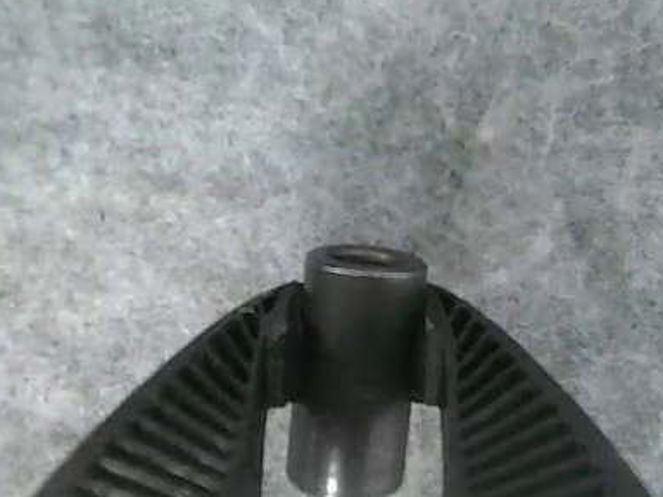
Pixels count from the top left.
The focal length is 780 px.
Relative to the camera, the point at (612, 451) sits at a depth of 0.089 m.
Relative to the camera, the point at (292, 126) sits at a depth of 0.138 m.
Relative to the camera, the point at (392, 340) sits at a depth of 0.118 m.
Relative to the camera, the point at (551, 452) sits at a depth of 0.091 m.
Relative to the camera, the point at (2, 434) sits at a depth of 0.159 m.
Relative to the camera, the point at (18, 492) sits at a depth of 0.162 m.
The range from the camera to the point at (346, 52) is 0.134 m.
